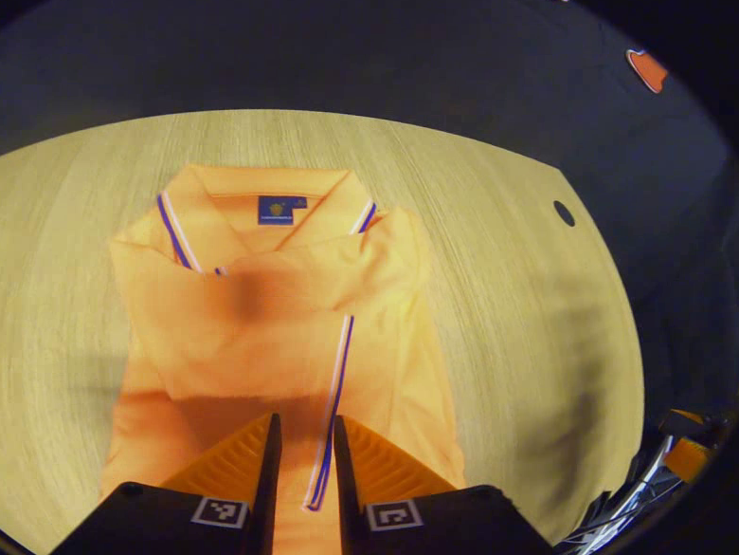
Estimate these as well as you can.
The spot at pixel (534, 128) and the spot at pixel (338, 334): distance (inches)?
19 inches
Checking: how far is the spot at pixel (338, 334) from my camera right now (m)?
0.20 meters
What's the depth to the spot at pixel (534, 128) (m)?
0.39 meters
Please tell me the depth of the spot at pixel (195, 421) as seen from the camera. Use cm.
14 centimeters
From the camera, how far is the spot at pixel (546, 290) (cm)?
31 centimeters
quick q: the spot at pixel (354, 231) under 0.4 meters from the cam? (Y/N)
Y
